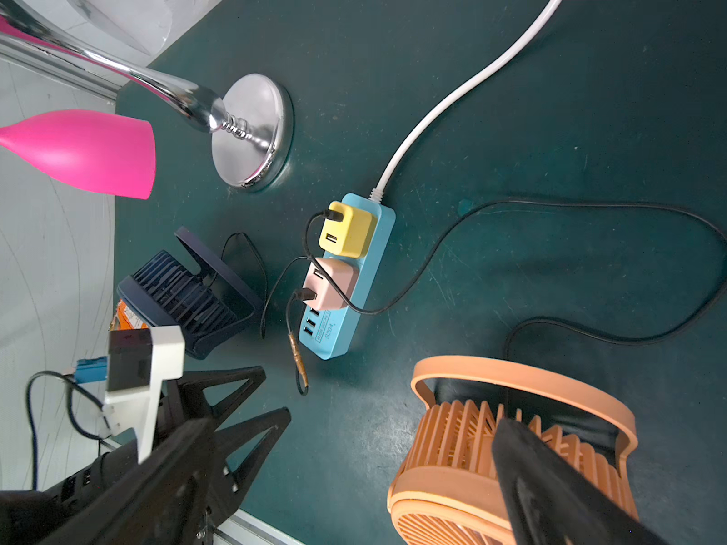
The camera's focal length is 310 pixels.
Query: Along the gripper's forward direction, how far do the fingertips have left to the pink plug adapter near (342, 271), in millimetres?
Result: 199
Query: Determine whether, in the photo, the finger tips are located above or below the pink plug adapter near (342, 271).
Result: below
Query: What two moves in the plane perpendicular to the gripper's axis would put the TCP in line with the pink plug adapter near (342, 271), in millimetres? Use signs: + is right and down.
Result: [-1, 45]
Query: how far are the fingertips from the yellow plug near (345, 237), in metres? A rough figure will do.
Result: 0.19
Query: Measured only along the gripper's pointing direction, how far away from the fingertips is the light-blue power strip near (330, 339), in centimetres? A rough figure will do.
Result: 19
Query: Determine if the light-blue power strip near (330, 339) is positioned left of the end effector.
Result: yes
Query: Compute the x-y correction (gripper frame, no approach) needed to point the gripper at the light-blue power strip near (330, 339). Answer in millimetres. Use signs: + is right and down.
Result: [-13, 112]
